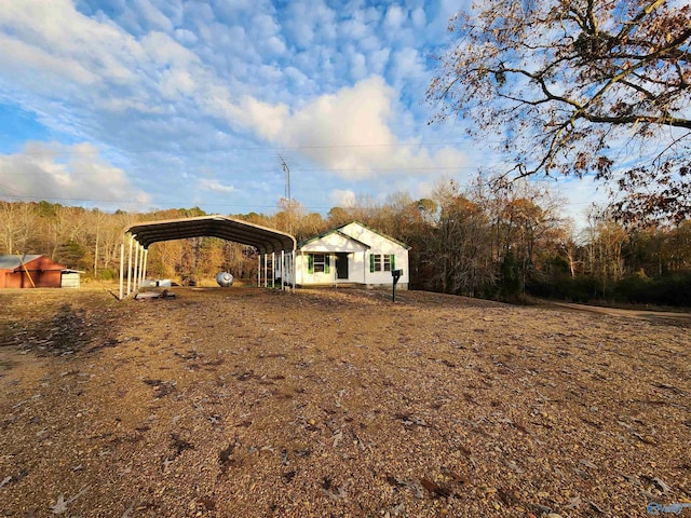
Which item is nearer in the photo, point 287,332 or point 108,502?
point 108,502

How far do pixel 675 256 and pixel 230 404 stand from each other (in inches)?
1268

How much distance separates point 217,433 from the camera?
121 inches

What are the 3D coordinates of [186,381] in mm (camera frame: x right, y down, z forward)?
(-2124, 1634, 4348)

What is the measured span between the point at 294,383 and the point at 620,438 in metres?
3.44

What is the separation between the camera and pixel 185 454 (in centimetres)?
273

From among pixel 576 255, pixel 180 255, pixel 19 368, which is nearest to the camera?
pixel 19 368

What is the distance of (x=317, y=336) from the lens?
686 centimetres

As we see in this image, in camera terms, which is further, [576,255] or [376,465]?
[576,255]

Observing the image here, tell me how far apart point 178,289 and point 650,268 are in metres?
33.7

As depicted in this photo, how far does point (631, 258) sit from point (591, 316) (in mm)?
23129

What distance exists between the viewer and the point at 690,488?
2318 millimetres

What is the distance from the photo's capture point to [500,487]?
7.72 ft

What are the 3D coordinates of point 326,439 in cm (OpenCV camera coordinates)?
(-17, 164, 296)

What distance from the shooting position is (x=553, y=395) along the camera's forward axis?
3.94m

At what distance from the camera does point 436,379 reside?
4.42 metres

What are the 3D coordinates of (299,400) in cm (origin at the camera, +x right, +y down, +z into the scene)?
(-53, 164, 376)

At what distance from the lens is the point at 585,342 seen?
643 cm

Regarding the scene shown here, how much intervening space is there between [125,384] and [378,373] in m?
3.36

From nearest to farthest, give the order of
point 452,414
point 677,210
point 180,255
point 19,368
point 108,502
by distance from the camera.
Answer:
point 108,502, point 452,414, point 19,368, point 677,210, point 180,255

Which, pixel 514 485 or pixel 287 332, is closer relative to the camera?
pixel 514 485

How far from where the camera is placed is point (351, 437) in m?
3.00

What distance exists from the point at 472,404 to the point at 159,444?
3.19 meters
